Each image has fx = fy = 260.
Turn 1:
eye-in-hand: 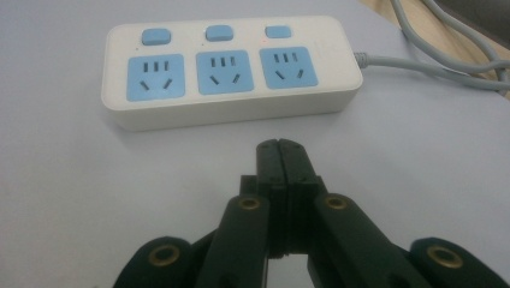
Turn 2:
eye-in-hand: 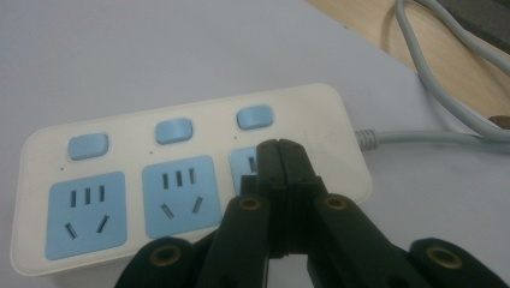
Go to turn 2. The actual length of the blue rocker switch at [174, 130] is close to 1.8 cm.
